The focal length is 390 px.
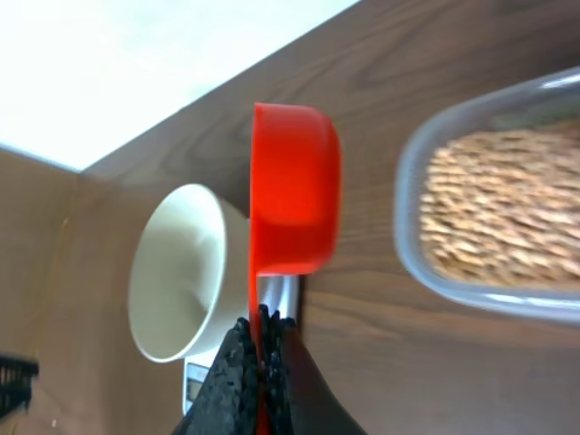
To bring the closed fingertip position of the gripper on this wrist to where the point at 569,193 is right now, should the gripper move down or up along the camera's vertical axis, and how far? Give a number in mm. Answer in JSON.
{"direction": "up", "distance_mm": 46}

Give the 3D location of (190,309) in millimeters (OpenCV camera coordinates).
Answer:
(-110, 101, 421)

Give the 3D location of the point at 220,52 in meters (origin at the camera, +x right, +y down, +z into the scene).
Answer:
(-0.095, -0.225, 0.526)

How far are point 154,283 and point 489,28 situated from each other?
392 mm

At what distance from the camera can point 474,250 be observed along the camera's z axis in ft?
0.76

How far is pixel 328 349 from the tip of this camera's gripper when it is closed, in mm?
266

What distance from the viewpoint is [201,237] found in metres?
0.43

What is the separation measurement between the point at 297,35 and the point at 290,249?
45.8cm

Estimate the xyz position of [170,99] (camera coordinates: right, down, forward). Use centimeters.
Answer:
(-20.2, -20.0, 64.7)

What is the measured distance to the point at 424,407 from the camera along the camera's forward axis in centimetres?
27.9

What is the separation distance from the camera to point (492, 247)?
22.7 centimetres

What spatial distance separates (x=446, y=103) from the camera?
332 mm

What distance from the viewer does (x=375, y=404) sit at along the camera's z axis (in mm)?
303

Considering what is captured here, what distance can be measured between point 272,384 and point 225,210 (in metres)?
0.27

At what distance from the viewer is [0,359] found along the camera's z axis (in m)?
0.34

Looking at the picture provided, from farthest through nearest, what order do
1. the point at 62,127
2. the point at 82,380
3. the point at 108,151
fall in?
1. the point at 108,151
2. the point at 62,127
3. the point at 82,380

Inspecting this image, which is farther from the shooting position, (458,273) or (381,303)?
(381,303)

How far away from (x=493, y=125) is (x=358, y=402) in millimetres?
222

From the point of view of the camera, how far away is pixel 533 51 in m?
0.30

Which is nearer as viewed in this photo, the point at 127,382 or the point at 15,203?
the point at 127,382

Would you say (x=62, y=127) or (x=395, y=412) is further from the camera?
(x=62, y=127)

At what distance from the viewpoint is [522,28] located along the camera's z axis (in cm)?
30.6

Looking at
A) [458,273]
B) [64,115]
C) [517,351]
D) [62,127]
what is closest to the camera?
[458,273]

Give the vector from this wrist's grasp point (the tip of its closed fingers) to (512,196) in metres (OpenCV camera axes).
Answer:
(0.133, -0.046, 0.135)

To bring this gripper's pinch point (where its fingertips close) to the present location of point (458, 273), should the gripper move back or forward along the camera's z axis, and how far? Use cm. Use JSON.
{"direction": "forward", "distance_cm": 13.6}

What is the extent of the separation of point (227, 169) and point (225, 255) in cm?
23.9

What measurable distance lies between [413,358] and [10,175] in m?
1.03
